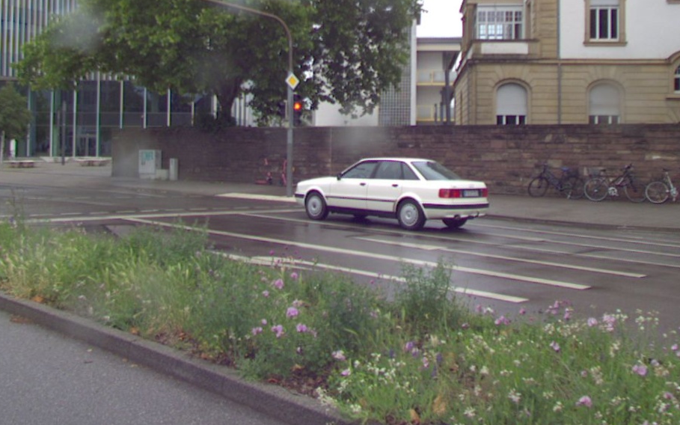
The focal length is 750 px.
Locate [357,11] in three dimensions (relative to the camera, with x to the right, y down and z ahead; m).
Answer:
(0.80, -9.05, 33.90)

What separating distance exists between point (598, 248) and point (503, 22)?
31.7 metres

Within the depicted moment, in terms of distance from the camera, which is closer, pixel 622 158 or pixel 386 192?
pixel 386 192

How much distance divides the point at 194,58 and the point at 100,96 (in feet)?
171

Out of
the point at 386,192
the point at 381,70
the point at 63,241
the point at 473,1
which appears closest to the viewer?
the point at 63,241

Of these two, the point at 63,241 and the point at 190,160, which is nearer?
the point at 63,241

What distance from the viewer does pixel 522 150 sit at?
2407cm

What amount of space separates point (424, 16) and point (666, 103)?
13.5 m

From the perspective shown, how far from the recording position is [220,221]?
53.2ft

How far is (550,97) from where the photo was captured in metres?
38.1

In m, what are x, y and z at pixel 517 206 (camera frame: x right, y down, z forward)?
(5.13, -0.20, 21.92)

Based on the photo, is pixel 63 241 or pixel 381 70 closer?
pixel 63 241

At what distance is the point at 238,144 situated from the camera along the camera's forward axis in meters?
31.1

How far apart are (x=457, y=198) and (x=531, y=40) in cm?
2831

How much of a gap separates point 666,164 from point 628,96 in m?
17.5

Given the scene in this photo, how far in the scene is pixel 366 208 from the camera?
50.5 feet

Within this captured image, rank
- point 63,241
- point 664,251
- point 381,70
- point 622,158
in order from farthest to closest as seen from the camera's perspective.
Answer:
point 381,70 > point 622,158 > point 664,251 > point 63,241

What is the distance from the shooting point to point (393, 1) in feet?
98.9

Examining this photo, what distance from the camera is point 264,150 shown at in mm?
30343

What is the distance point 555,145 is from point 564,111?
1576cm

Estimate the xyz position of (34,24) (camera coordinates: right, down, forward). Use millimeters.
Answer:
(-30845, -18381, 72854)

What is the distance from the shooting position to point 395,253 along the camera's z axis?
14.8 metres

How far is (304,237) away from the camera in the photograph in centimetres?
1665
